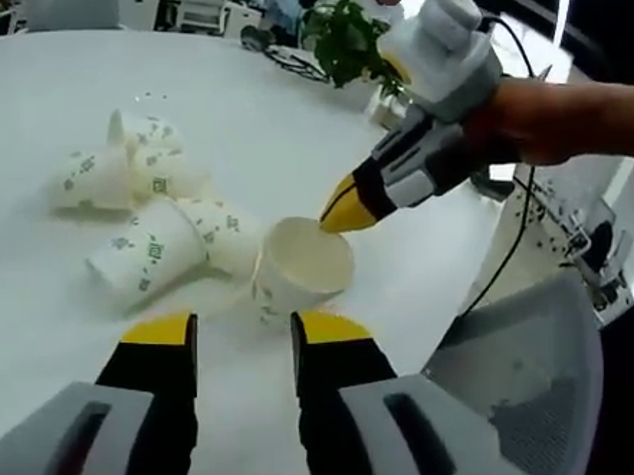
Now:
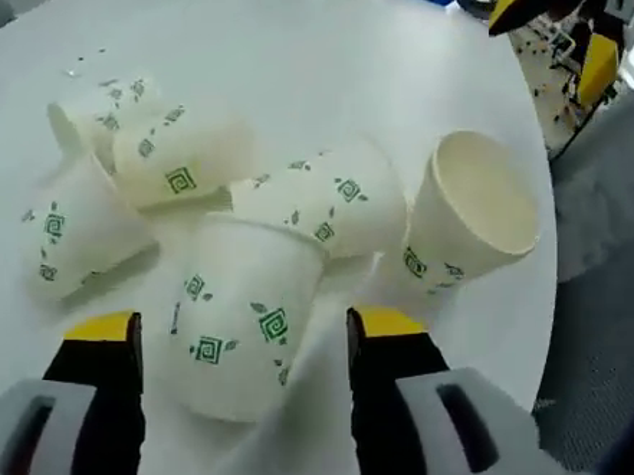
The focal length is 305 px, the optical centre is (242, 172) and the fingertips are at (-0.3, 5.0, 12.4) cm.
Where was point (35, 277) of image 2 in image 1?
[60, 182]
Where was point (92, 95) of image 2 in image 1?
[141, 121]
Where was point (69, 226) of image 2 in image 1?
[93, 170]
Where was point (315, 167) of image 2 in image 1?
[224, 207]
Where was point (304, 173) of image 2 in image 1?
[218, 207]
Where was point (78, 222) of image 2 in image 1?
[98, 171]
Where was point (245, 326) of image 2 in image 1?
[143, 243]
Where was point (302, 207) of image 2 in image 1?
[204, 219]
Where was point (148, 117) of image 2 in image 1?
[163, 147]
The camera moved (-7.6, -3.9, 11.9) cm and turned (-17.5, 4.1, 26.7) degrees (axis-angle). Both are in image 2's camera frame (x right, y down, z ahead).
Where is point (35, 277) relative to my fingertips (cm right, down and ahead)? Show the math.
Same point in image 1: (60, 182)
Lens distortion: significant, but it mostly cancels in the depth
Corrected for the turn = (60, 182) rotated by (17.5, -4.1, -26.7) degrees = (34, 180)
Parallax in y = 180 - 277 = -97 px
Pixels from centre = 180 - 172 = 8 px
Depth = (focal length * move down - pixels from centre * move ahead) / parallax = (305 * (-3.9) - 8 * 11.9) / (-97) = (-1189.5 - 95.2) / (-97) = -1284.7 / (-97) = 13.2 cm
Right of the camera: about -11.4 cm
Down from the camera: about 5.8 cm
Offset = (right, down, depth) - fingertips = (-11.4, 5.8, 13.2) - (-0.3, 5.0, 12.4) = (-11.1, 0.8, 0.8) cm
If I closed now, would that point be between the fingertips? no
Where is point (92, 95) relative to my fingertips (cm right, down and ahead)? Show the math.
Same point in image 1: (141, 121)
Lens distortion: too large to triangulate
Estimated depth: about 20.0 cm
Right of the camera: about -11.0 cm
Down from the camera: about -5.6 cm
Offset = (right, down, depth) - fingertips = (-11.0, -5.6, 20.0) - (-0.3, 5.0, 12.4) = (-10.7, -10.6, 7.6) cm
If I closed now, would that point be between the fingertips? no
